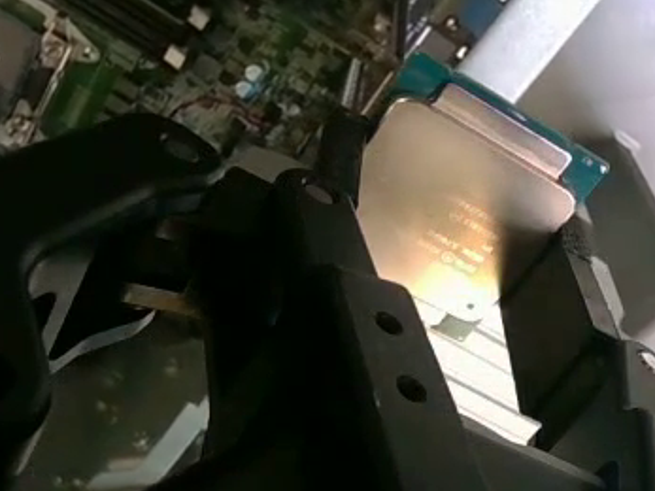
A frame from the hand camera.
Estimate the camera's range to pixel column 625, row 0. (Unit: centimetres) Looks like 32.1cm.
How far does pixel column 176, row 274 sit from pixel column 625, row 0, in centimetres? Straight line: 28.6cm.
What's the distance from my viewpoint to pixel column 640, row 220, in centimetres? Approximately 29.4cm.
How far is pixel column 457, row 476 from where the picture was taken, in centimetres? The camera is 6.9cm from pixel column 457, row 476.
